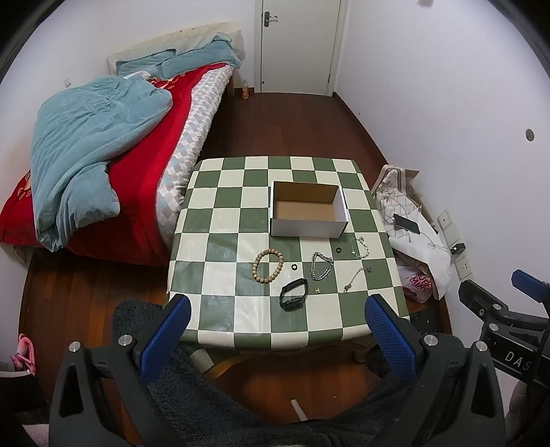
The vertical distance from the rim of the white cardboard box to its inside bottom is 68 mm.
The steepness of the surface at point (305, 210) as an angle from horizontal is 0°.
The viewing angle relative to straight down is 35°.
